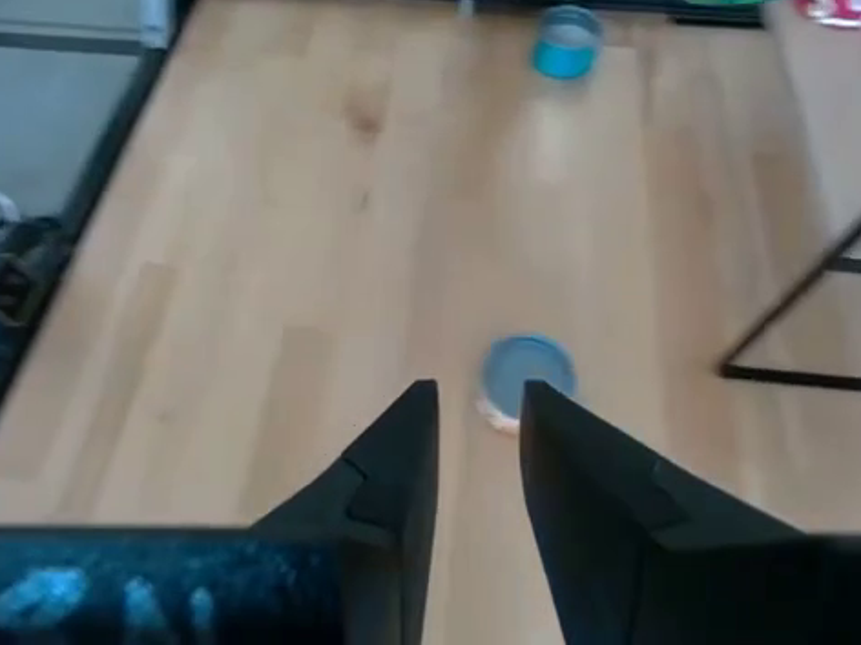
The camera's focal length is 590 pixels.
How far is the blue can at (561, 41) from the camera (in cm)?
56.1
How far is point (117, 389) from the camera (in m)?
0.429
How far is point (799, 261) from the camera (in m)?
0.466
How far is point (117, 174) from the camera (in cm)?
53.5
